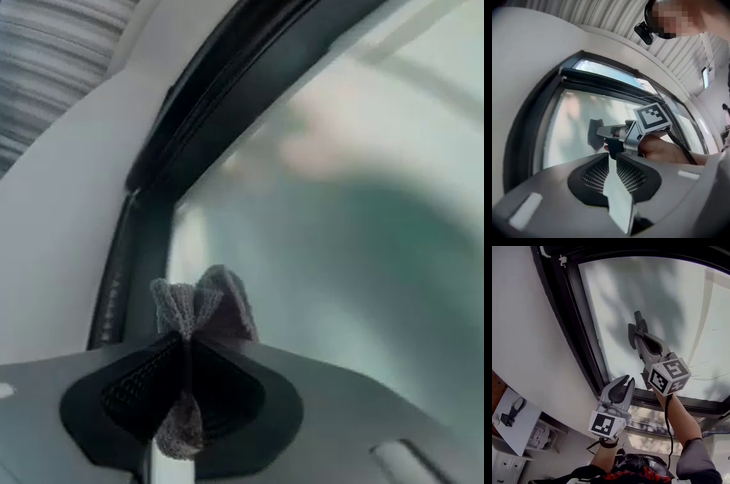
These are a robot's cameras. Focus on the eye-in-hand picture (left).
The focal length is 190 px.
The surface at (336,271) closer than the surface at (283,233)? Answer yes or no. Yes.
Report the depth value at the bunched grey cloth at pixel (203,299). Estimated at 4.5 inches.
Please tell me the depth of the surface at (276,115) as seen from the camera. The surface at (276,115) sits about 9.0 inches away.
